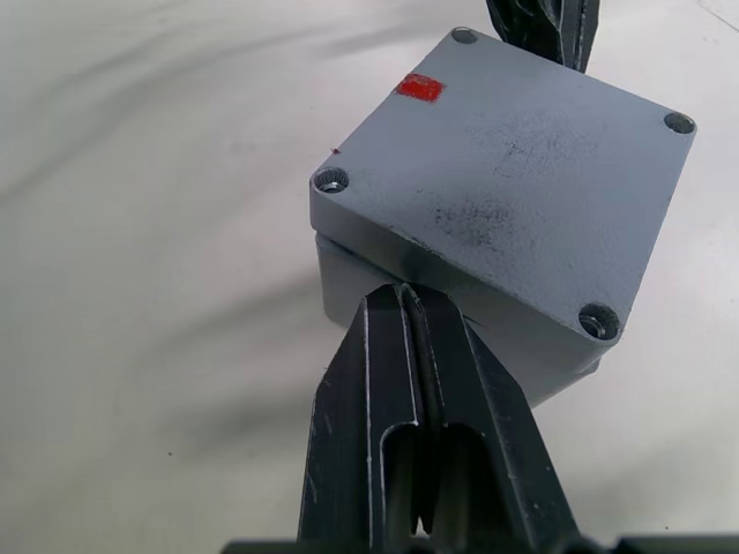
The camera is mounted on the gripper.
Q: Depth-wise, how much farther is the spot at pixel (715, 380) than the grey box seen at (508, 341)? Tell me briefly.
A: Something like 0.045 m.
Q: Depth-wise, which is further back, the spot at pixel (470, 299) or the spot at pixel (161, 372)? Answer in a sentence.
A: I think the spot at pixel (161, 372).
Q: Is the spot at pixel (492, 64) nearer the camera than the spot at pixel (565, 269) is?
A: No.
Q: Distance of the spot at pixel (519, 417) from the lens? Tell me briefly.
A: 0.063 m, roughly.
